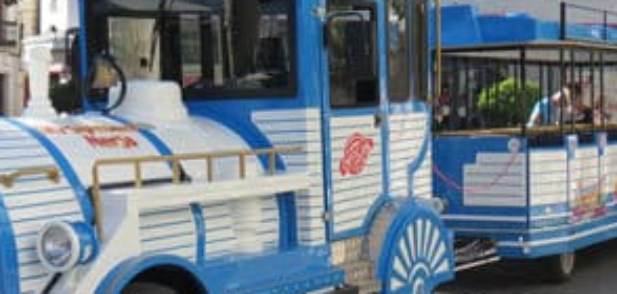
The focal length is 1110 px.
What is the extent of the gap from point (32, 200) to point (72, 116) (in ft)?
3.97

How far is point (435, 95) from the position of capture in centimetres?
860

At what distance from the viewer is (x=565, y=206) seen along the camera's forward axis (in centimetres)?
1022

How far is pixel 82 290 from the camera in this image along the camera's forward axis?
5.07 meters

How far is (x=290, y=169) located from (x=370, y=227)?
90 cm

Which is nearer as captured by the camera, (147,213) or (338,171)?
(147,213)

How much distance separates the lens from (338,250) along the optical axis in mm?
6927

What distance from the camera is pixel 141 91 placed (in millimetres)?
6479

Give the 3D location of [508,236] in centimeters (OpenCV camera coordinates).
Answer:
(178, 79, 985)

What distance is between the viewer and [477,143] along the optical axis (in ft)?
32.6

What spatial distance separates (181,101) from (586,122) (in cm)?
599

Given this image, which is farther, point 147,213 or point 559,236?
point 559,236

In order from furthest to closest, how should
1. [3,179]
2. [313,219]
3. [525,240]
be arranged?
[525,240], [313,219], [3,179]

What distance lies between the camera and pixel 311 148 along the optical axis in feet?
21.9

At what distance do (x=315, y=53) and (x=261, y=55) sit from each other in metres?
0.33

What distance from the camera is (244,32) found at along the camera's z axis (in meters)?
6.73

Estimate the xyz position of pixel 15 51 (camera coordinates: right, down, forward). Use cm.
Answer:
(-873, -284, 3344)

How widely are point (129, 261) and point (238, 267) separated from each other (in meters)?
0.88

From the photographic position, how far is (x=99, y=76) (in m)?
6.76

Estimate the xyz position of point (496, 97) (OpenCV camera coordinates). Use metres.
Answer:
(1.84, -0.48, 10.87)

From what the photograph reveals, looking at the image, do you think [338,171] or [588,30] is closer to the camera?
[338,171]

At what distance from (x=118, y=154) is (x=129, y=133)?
298 millimetres

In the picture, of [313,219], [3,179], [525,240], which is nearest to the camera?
[3,179]
